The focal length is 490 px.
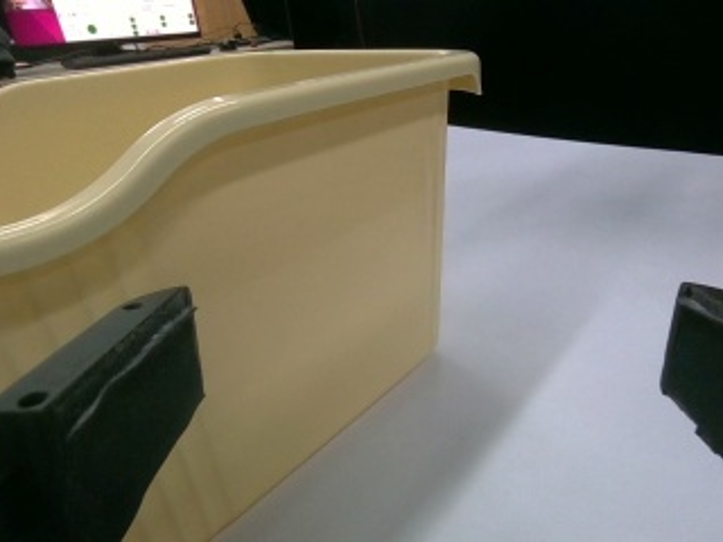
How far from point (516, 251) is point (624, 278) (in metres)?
0.079

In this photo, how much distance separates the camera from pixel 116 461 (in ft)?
0.225

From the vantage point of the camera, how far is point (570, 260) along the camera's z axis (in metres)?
0.360

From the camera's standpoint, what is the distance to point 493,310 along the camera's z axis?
311 millimetres

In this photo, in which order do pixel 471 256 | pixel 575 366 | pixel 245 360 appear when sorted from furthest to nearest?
pixel 471 256 → pixel 575 366 → pixel 245 360

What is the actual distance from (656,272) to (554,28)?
0.784m

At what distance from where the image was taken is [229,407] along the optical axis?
0.172 metres

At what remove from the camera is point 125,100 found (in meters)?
0.253

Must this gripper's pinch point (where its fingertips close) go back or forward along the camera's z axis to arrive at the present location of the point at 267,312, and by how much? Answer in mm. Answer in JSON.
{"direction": "forward", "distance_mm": 59}

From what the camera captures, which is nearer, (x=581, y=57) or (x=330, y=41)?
(x=581, y=57)

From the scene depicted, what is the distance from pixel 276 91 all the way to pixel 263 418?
0.387 ft

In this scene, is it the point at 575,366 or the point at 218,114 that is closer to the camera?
the point at 218,114

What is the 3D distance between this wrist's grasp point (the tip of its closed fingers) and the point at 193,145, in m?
0.068

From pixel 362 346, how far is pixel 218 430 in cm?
7.4

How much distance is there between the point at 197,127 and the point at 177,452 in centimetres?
10.4

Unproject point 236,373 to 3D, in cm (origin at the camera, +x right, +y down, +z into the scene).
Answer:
(-4.3, 3.5, 17.0)

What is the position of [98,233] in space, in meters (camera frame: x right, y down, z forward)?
(-0.058, -0.008, 0.110)

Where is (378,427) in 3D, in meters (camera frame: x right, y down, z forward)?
(0.008, 0.075, 0.234)

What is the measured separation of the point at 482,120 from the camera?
3.703 ft

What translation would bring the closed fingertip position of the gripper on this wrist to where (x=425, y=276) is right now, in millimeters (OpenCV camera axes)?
(18, -5, 132)

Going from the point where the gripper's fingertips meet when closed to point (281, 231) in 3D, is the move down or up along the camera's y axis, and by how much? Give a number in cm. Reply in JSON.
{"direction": "up", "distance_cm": 2.1}

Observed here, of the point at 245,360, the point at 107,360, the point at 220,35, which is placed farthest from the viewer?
the point at 220,35

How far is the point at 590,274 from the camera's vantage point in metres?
0.342

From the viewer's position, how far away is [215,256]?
149 mm

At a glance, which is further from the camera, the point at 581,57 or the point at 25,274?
the point at 581,57

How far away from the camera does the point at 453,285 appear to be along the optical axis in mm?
339

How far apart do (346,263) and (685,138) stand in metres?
0.891
